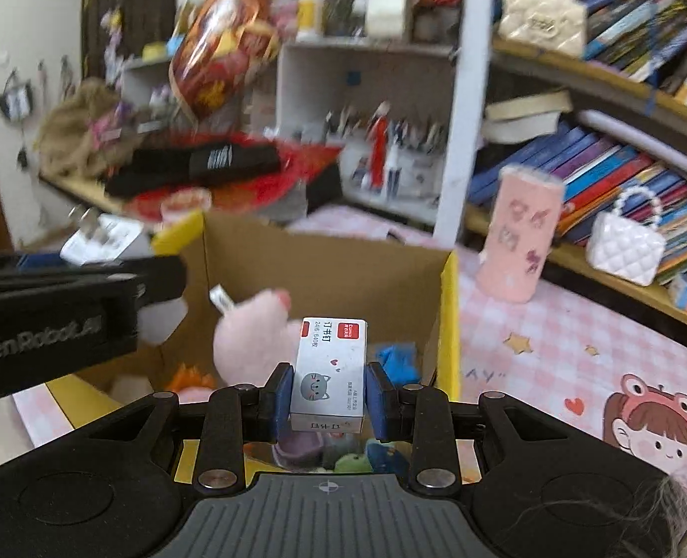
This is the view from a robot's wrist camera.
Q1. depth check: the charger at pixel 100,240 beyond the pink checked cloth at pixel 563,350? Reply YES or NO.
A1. NO

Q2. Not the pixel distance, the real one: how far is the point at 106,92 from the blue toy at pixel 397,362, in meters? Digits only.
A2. 1.112

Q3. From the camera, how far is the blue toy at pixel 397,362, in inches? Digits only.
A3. 12.5

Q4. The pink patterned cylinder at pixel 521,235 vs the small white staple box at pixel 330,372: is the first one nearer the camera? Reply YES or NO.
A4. NO

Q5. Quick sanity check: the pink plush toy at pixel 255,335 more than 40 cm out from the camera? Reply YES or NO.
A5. NO

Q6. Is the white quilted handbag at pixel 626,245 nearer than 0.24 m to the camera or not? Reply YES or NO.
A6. NO

